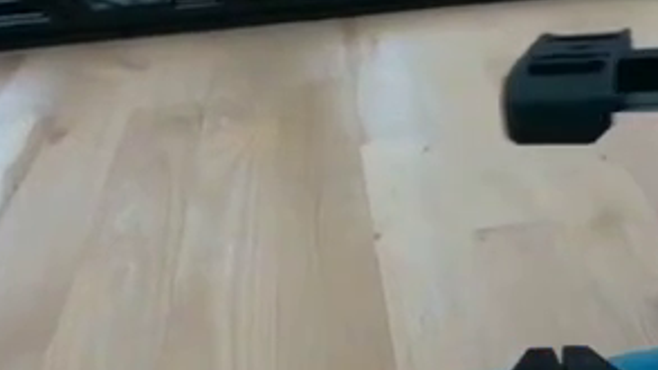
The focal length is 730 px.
The distance from the camera to the surface at (153, 176) is 43.3 centimetres.
The z-distance from the camera to the surface at (474, 124) is 43.6 centimetres.
The surface at (333, 14) and the surface at (153, 176) sit about 24.5 centimetres from each other.
The depth of the surface at (443, 198) is 37.6 centimetres.
The z-distance from the camera to the surface at (209, 288) is 34.2 centimetres.
The vector from the surface at (209, 288) to the surface at (474, 124) has a length of 18.9 centimetres.
